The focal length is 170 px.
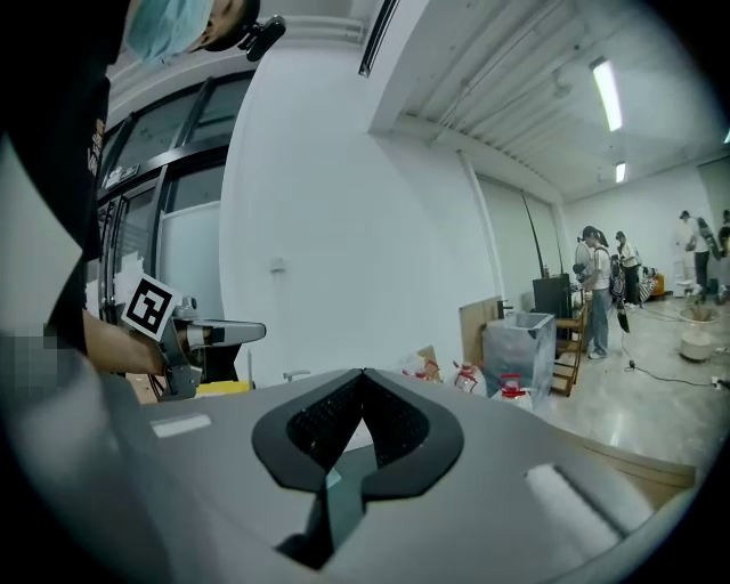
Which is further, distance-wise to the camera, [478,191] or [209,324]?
[478,191]

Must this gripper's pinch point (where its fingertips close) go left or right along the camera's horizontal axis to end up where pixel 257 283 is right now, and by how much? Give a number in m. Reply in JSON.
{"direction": "left", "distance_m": 0.657}

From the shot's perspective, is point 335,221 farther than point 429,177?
No

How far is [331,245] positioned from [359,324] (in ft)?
1.815

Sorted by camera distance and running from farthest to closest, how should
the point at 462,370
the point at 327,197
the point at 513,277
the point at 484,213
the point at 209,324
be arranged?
the point at 513,277 → the point at 484,213 → the point at 327,197 → the point at 462,370 → the point at 209,324

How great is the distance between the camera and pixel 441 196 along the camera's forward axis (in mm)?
1420

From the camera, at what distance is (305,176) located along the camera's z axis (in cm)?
109.6

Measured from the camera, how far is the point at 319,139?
1.148 meters

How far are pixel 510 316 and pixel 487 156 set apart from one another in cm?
200.7

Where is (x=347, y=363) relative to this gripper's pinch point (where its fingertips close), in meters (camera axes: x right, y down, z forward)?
(-0.105, 0.455, 0.966)

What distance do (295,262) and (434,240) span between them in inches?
42.29

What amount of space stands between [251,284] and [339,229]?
67.2 centimetres

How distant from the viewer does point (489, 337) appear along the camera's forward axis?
126.6 centimetres

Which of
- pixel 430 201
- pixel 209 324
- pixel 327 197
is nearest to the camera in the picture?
pixel 209 324

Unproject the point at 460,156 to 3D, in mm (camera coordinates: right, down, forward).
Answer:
(1134, -1532, 1599)

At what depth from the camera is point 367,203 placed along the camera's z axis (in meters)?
1.207

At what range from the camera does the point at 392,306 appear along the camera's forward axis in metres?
1.190

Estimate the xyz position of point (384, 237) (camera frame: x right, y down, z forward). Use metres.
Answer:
(0.149, -0.351, 1.217)

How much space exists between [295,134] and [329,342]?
1.664 m

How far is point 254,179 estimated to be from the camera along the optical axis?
998 millimetres

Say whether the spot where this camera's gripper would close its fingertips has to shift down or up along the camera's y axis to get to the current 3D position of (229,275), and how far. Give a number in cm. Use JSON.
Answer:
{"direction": "up", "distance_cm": 12.0}

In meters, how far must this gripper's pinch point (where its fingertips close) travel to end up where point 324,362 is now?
1.055

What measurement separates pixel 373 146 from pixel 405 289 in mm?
1272

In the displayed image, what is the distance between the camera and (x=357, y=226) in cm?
117.0

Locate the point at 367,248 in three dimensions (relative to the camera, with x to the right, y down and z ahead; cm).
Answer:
(2.4, -26.4, 117.6)

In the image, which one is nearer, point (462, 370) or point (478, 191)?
point (462, 370)

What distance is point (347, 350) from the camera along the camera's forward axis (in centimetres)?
108.0
